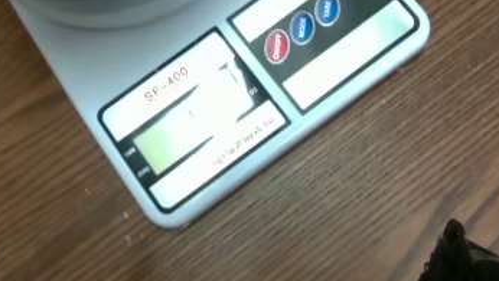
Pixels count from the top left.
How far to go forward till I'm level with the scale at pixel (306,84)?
0.115 m

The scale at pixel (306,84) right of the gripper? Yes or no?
yes

